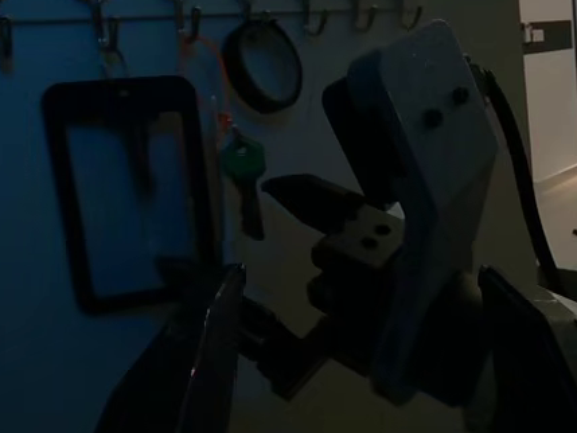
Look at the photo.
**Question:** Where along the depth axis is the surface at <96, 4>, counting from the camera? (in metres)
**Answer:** 0.24 m.

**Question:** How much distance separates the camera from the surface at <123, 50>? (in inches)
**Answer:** 10 in.

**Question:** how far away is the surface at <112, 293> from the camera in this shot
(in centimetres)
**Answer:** 25 cm.

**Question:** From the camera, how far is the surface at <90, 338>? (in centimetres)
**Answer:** 25 cm.

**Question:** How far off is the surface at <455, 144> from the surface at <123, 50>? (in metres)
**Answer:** 0.16 m.

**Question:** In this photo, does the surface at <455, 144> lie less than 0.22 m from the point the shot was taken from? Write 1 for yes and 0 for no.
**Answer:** 1

